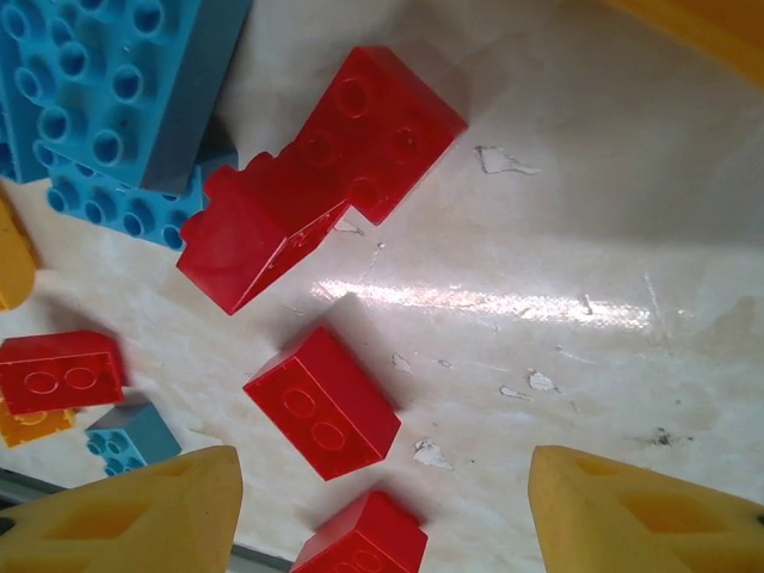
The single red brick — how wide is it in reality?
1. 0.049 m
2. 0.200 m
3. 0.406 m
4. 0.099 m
1. 0.049 m
